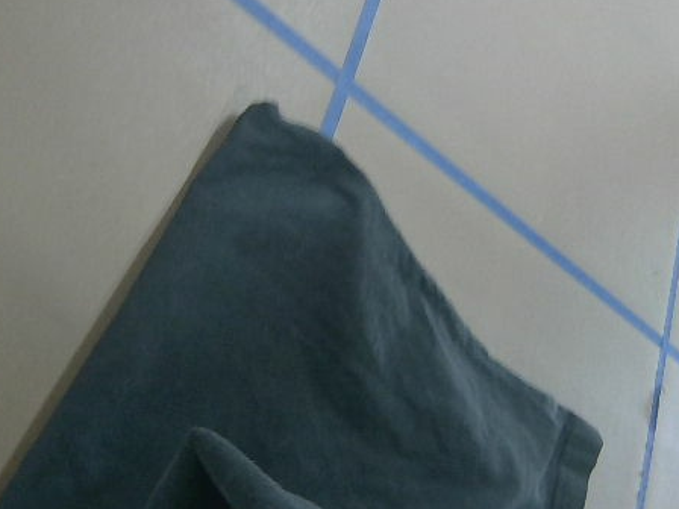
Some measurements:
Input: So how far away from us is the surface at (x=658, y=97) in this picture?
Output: 26.3 inches
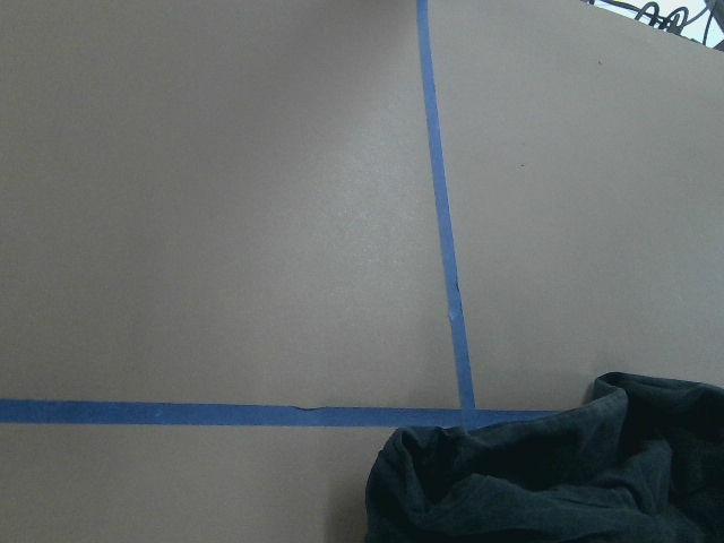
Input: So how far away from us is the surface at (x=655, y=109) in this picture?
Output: 19.3 inches
